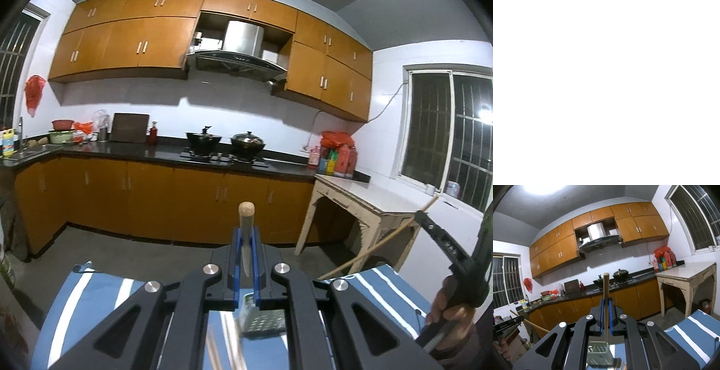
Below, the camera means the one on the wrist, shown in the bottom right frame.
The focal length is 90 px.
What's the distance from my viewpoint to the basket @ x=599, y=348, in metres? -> About 0.290 m.
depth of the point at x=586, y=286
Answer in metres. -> Somewhere near 2.038 m.
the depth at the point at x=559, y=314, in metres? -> About 1.560 m.
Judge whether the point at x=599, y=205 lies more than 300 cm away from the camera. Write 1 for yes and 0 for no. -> 0
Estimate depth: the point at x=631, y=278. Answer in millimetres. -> The camera is 1748 mm from the point at x=631, y=278.
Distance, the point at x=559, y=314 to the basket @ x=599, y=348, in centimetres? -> Roughly 165.8 cm in a straight line.
